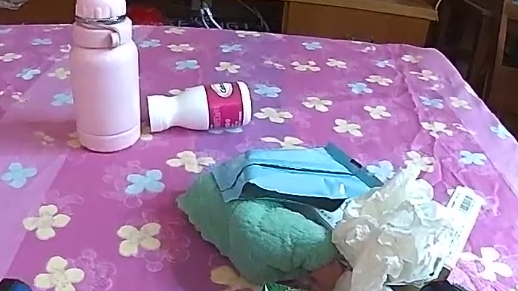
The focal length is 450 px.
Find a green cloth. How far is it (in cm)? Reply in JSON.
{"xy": [269, 241], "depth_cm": 28.8}
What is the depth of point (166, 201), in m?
0.387
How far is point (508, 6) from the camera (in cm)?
120.7
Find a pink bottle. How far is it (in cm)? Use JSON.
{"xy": [104, 57], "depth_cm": 39.2}
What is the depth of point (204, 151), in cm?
45.8
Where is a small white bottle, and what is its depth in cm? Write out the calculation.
Position in the image: (221, 104)
Edges: (148, 111), (251, 103)
Span in pixels = sqrt((251 - 148)**2 + (111 - 103)**2) = 103 px
Actual span ~ 10.9 cm
Depth = focal length * actual span / span in pixels = 450 * 10.9 / 103 = 47.6 cm
